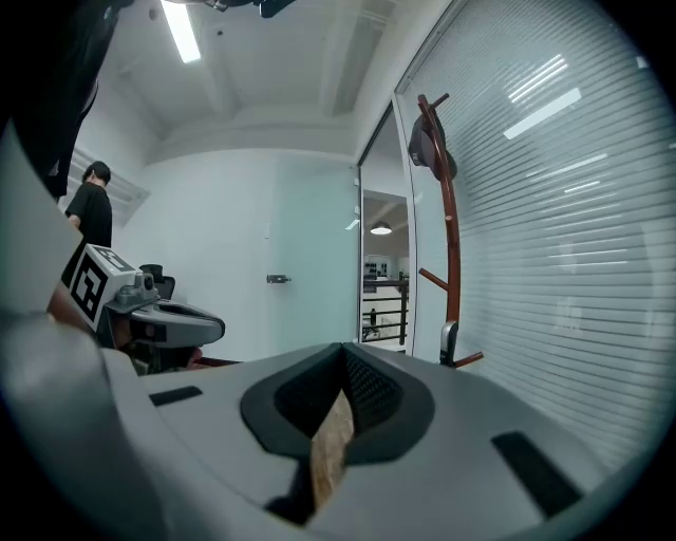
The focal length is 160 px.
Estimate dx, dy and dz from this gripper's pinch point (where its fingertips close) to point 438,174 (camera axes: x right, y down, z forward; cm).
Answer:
(27.1, -30.6, 25.2)

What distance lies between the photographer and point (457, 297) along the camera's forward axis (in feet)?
1.07

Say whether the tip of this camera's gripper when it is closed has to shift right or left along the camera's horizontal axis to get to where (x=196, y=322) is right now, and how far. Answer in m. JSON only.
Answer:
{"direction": "left", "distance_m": 0.151}

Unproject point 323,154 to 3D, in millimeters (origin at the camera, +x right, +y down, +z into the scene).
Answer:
(-193, -1232, 1522)

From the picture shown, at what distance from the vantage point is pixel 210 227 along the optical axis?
1.27 metres

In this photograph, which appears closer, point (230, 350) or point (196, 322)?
point (196, 322)

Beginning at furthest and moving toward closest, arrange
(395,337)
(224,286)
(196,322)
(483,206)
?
(395,337)
(224,286)
(483,206)
(196,322)

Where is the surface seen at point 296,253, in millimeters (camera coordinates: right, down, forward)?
(-411, -135, 1419)

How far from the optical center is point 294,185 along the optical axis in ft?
4.71

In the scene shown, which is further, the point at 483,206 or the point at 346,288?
the point at 346,288

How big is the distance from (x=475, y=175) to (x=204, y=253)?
1.96m

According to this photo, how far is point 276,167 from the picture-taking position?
1414 mm

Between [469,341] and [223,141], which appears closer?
[469,341]

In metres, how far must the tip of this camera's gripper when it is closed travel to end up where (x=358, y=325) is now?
1.51

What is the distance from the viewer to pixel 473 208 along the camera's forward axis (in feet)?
1.29

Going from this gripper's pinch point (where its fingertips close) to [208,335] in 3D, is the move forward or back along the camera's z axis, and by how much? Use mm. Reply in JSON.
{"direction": "forward", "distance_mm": 38}

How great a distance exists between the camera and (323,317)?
145.7 centimetres

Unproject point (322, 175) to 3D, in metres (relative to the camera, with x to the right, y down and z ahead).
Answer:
(-0.192, -0.944, 1.500)

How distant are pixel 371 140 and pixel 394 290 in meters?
1.86

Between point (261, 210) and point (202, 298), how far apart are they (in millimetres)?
1037

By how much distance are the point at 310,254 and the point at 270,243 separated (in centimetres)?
37.4

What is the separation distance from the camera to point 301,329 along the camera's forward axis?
1.41 meters

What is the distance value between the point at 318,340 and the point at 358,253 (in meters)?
0.94

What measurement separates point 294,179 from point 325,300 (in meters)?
1.24

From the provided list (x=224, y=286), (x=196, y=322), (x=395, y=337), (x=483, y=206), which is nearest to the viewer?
(x=196, y=322)

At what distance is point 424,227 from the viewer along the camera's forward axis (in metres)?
0.63

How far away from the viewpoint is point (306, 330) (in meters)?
1.42
